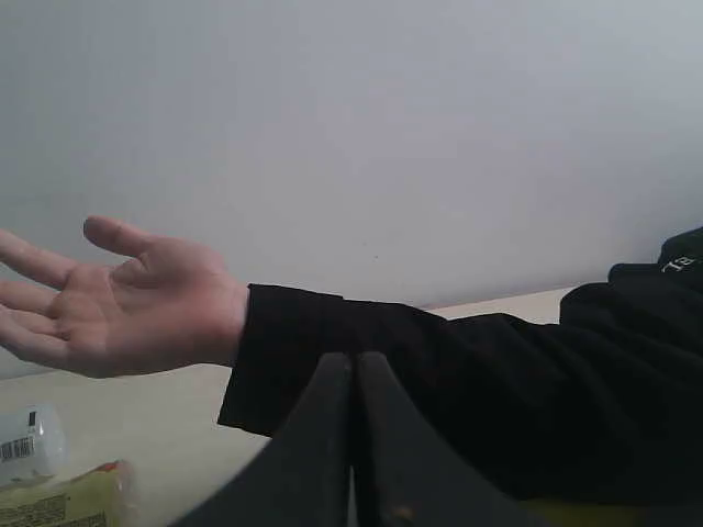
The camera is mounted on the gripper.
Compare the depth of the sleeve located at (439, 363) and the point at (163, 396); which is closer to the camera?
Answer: The sleeve located at (439, 363) is closest.
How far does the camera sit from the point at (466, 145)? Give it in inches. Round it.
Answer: It's 26 in away.
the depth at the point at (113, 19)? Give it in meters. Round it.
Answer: Looks like 0.58 m.
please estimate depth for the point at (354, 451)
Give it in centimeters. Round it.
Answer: Depth: 10 cm.
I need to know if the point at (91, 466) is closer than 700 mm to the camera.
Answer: Yes.
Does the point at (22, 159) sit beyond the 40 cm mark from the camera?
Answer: Yes.
